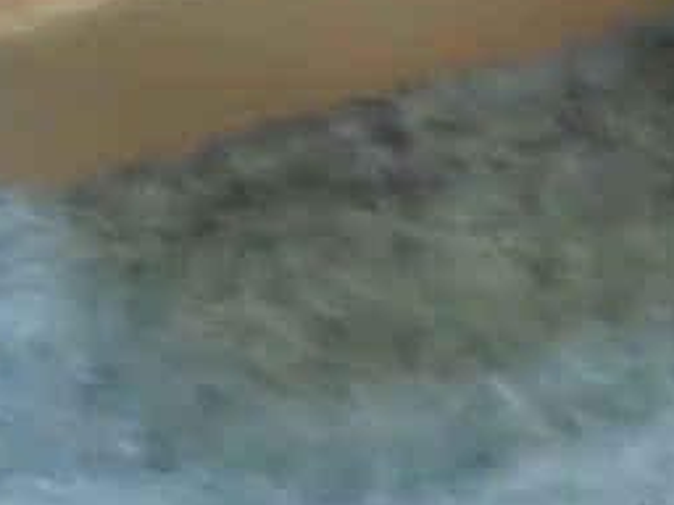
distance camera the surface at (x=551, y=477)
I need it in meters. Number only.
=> 0.138
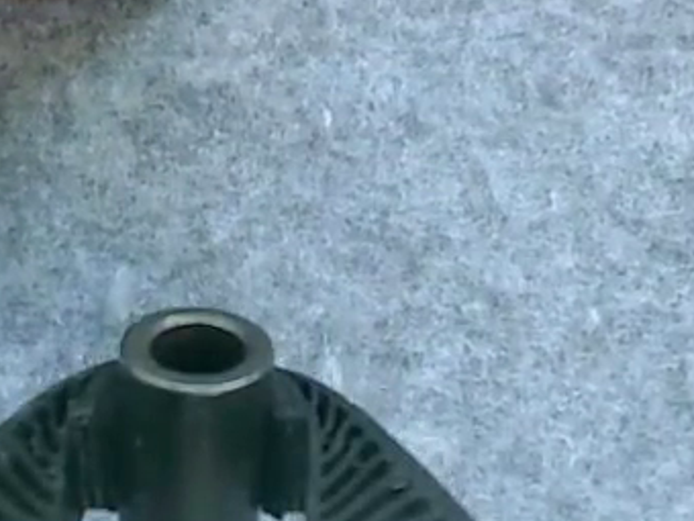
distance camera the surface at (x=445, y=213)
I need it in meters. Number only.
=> 0.180
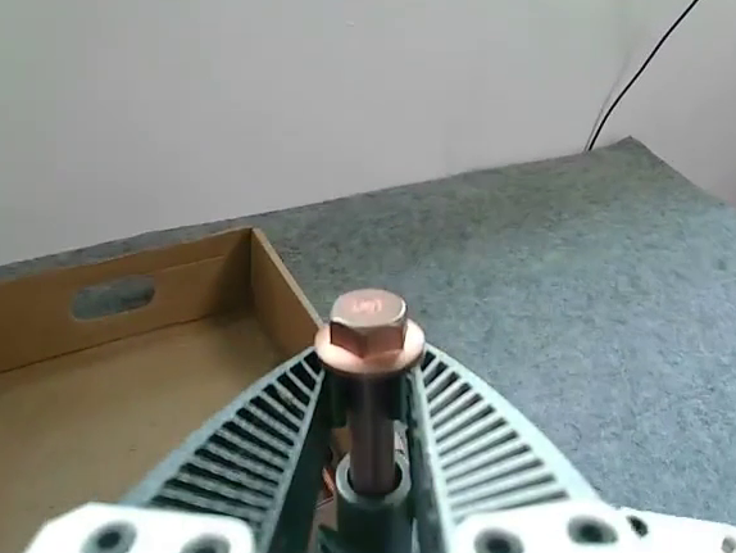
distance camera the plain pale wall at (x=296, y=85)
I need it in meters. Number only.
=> 0.444
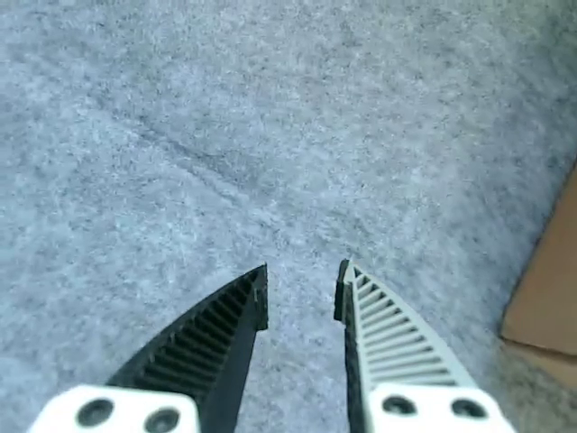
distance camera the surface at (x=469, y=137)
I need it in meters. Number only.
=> 0.176
